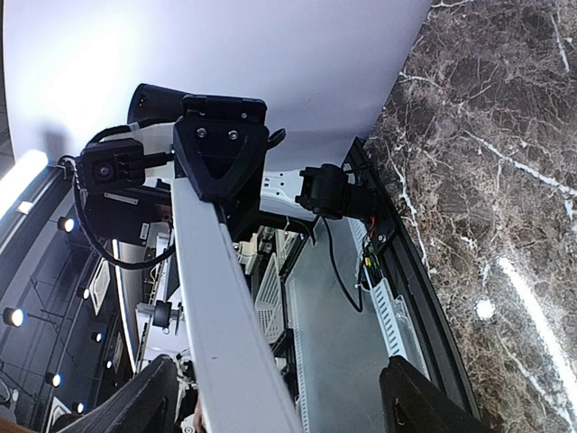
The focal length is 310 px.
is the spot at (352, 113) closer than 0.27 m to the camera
no
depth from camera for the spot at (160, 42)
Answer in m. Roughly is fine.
approximately 0.52 m
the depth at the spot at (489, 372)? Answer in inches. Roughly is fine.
approximately 10 in
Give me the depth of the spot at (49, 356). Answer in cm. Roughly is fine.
approximately 318 cm
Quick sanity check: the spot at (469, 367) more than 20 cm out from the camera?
yes
